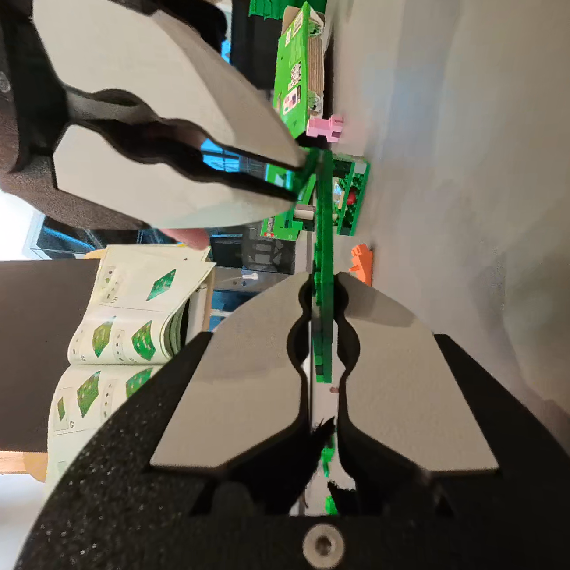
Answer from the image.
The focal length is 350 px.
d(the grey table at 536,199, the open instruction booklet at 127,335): 0.483 m
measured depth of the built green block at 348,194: 0.305 m
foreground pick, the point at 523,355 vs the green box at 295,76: the point at 523,355
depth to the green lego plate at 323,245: 0.108 m
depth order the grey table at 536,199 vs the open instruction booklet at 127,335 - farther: the open instruction booklet
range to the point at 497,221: 0.128 m
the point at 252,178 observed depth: 0.123 m
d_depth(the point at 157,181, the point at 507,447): 0.066 m
